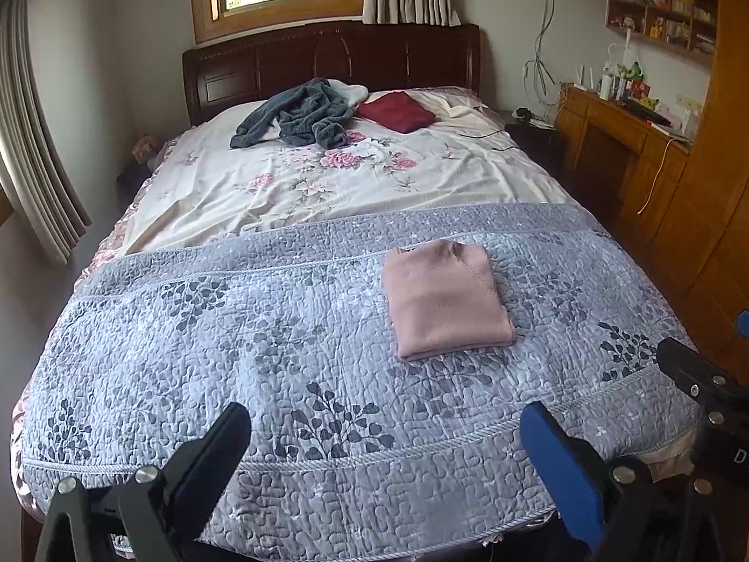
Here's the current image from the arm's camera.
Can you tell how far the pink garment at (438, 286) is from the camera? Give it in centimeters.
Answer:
about 62.3 centimeters
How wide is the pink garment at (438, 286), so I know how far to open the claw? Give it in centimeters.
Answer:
about 21.3 centimeters
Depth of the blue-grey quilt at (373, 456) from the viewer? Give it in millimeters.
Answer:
about 471 millimeters
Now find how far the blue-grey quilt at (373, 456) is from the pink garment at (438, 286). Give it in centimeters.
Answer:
about 33.2 centimeters
